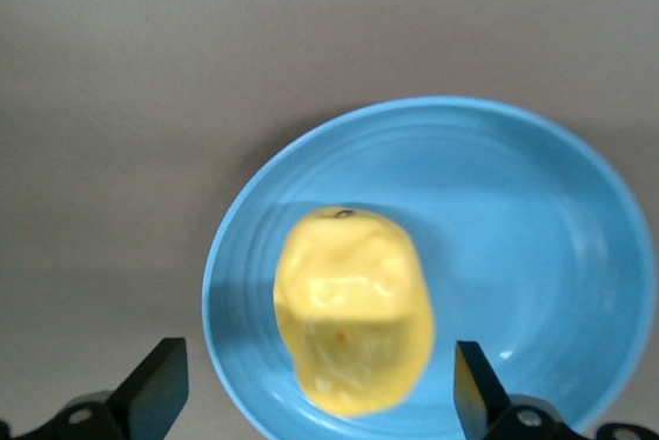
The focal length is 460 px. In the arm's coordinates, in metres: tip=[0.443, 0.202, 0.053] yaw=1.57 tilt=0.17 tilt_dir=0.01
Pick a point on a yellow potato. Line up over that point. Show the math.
Yellow potato: pixel (354, 312)
Going straight down, the gripper lands at: (326, 340)
Offset right in the image ≈ 0.011 m
Offset up in the image ≈ 0.012 m
Image right, in the arm's axes = (cos(yaw), sin(yaw)) = (cos(1.57), sin(1.57)) = (0.001, 1.000)
Image up, in the arm's axes = (-sin(yaw), cos(yaw)) = (-1.000, 0.001)
Move = offset right * image right + offset up * image up = 0.011 * (0.001, 1.000) + 0.012 * (-1.000, 0.001) = (-0.012, 0.011) m
Goal = tip + move = (0.443, 0.202) + (-0.012, 0.011) = (0.431, 0.213) m
Length of the move = sqrt((-0.012)^2 + 0.011^2) = 0.016 m
Lined up to begin with (within 0.02 m)? 0.016 < 0.02, so yes
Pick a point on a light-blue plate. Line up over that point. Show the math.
Light-blue plate: pixel (525, 227)
Going straight down, the gripper lands at: (326, 340)
Offset right in the image ≈ 0.090 m
Offset up in the image ≈ 0.025 m
Image right, in the arm's axes = (cos(yaw), sin(yaw)) = (cos(1.57), sin(1.57)) = (0.001, 1.000)
Image up, in the arm's axes = (-sin(yaw), cos(yaw)) = (-1.000, 0.001)
Move = offset right * image right + offset up * image up = 0.090 * (0.001, 1.000) + 0.025 * (-1.000, 0.001) = (-0.025, 0.090) m
Goal = tip + move = (0.443, 0.202) + (-0.025, 0.090) = (0.418, 0.292) m
Length of the move = sqrt((-0.025)^2 + 0.090^2) = 0.093 m
Lined up to begin with (within 0.02 m)? 0.093 >= 0.02, so no
